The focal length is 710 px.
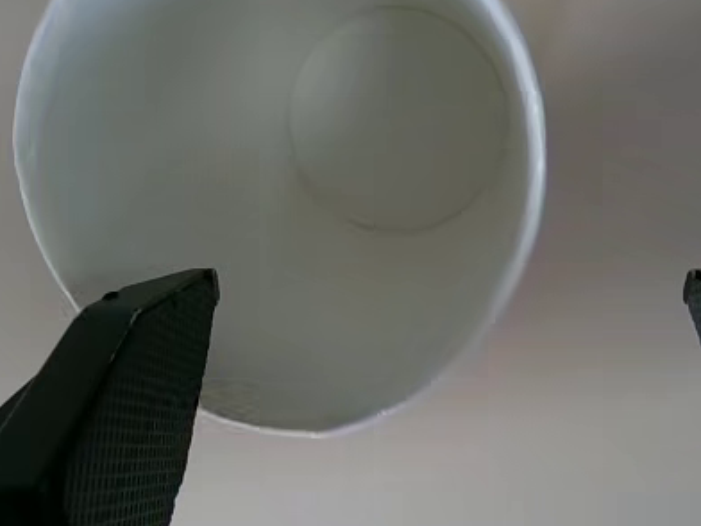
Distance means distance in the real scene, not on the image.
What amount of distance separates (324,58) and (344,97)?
0.011m

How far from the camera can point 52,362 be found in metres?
0.070

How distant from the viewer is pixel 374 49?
0.175m

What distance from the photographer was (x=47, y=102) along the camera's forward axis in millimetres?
104

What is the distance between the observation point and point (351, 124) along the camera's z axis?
0.597 feet

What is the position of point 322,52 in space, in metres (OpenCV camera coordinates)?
(-0.007, -0.053, 0.178)

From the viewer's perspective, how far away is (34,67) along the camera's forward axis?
0.103 meters

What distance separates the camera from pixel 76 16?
0.102 m

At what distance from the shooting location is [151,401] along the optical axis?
7.8 centimetres

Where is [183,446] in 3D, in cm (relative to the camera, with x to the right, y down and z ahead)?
(-2.1, 2.3, 9.1)

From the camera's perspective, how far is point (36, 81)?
10.4 centimetres

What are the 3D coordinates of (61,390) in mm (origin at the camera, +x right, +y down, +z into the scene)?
(-26, 12, 66)

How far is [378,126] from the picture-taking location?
0.592 ft
